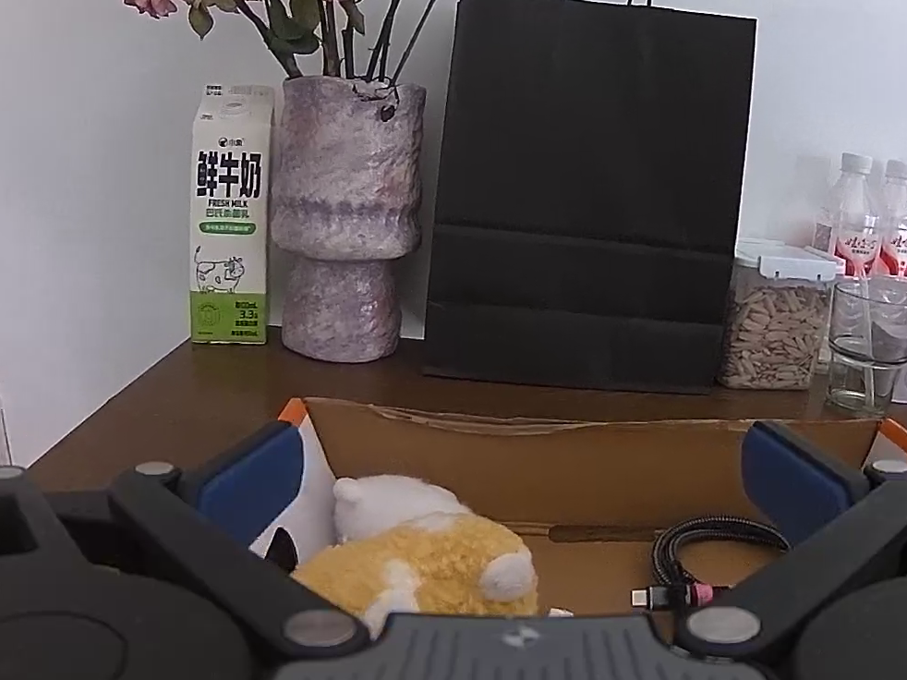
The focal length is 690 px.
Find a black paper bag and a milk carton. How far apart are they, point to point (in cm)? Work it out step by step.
Black paper bag: at (590, 202), depth: about 55.8 cm
Milk carton: at (230, 216), depth: about 56.2 cm
Offset across the image: about 30.9 cm
Depth offset = 56.2 - 55.8 = 0.4 cm
Distance = sqrt(offset across the image^2 + depth offset^2) = sqrt(30.9^2 + 0.4^2) = 30.9 cm
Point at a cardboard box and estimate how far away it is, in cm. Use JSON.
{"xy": [586, 452], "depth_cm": 34.1}
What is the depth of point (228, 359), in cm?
54.5
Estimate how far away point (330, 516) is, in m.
0.30
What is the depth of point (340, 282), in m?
0.56
